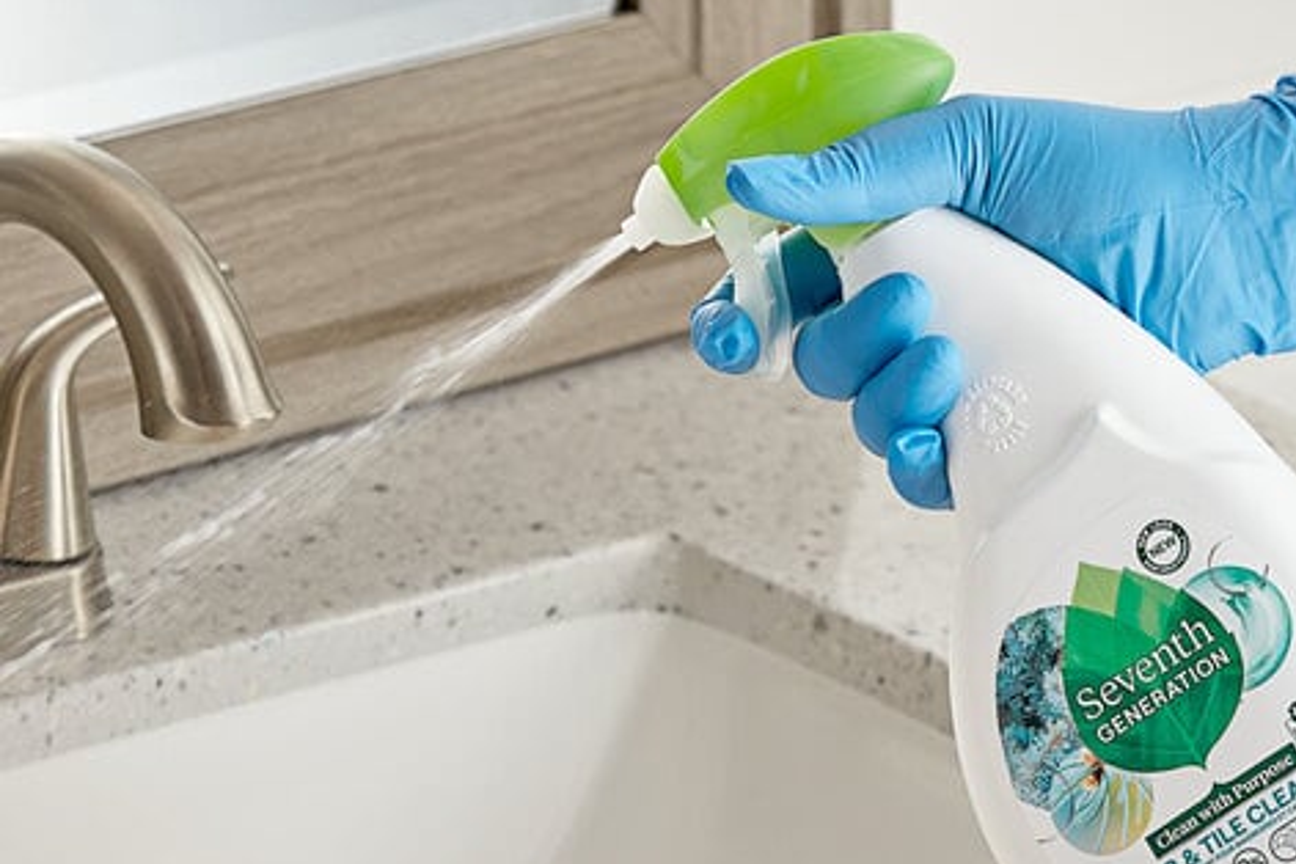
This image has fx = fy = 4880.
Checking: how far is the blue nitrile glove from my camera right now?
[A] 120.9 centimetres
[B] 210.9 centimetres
A
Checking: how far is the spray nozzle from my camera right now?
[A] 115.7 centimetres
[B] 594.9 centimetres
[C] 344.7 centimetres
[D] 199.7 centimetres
A
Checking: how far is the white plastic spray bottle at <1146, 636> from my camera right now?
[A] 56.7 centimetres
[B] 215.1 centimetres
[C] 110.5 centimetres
C
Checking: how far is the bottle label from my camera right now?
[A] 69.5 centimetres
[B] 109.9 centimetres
B
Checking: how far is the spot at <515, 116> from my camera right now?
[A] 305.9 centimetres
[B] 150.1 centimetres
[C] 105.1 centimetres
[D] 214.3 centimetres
B
